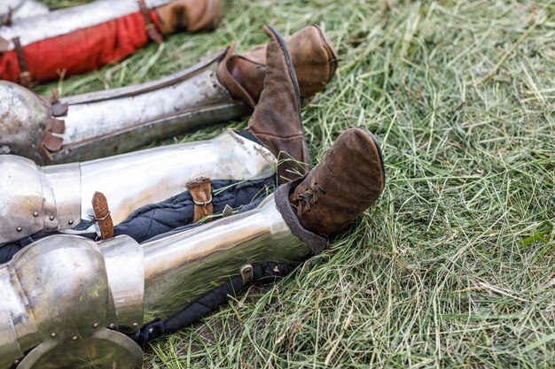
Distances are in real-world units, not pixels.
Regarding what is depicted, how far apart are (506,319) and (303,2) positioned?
2.07 meters

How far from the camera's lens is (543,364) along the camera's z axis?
172cm

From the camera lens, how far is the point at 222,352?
6.66ft

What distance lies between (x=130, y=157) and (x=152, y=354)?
2.16 feet

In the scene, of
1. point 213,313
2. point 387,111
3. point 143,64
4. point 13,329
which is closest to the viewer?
point 13,329

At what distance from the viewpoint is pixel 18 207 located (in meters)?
2.01

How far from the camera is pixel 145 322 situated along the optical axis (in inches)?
78.8

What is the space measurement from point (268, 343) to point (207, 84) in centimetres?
119

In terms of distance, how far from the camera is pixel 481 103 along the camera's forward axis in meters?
2.66

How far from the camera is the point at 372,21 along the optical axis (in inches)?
122

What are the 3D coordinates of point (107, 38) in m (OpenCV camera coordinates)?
(-0.78, -0.67, 3.09)

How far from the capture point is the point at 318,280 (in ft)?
6.88

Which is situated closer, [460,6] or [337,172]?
[337,172]

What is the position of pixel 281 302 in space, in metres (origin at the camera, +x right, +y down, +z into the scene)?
(0.01, 0.37, 2.09)

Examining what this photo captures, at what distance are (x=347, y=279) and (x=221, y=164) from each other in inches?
23.2

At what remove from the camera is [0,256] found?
2.02 meters

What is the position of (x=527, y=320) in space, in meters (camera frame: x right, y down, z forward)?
(0.68, 0.37, 1.84)

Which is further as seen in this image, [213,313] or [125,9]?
[125,9]

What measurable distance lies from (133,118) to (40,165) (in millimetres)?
402

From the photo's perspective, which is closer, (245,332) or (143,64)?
(245,332)

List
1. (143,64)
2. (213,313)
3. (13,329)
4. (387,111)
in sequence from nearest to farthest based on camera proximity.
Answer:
(13,329)
(213,313)
(387,111)
(143,64)

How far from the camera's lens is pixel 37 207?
204cm

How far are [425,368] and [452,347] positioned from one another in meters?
0.11
